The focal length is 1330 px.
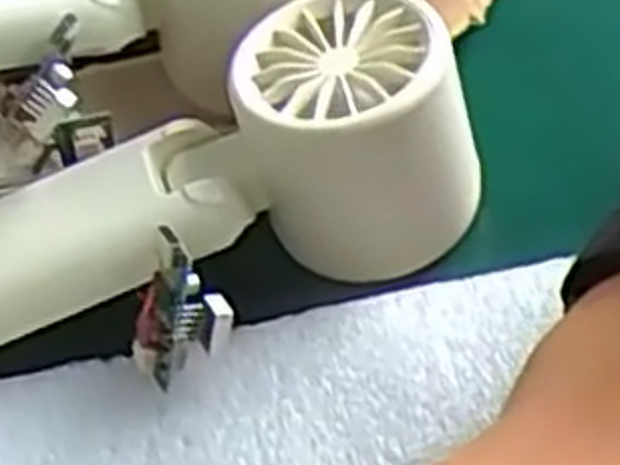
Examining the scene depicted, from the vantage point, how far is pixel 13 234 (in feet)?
1.102

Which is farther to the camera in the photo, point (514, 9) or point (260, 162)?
point (514, 9)

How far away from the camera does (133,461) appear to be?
30.9 cm

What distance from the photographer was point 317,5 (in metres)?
0.338

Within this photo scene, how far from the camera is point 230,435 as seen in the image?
0.307m

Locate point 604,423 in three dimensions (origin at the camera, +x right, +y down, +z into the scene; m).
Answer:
(0.050, 0.032, 0.220)

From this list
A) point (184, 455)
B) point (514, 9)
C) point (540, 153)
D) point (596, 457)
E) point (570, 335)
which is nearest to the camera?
point (596, 457)

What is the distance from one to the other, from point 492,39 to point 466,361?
125mm

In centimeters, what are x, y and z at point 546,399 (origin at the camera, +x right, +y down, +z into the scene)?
(4.2, 2.9, 23.1)

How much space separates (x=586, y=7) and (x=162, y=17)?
0.131 meters

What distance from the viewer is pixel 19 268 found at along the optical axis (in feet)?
1.078

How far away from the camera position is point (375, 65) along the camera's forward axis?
31.9 cm

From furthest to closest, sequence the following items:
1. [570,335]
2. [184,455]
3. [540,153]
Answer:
[540,153] → [184,455] → [570,335]

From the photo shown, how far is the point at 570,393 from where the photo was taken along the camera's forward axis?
0.756 feet

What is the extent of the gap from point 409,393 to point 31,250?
0.101 metres

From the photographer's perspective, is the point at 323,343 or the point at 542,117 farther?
the point at 542,117

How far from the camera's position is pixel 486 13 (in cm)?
40.1

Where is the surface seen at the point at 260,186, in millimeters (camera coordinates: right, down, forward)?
(-12, -11, 332)

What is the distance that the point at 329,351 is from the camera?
316 millimetres

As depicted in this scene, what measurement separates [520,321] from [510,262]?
20mm

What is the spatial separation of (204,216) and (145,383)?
0.043 m

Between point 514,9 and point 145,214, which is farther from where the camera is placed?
point 514,9

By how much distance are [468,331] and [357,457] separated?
0.042 m
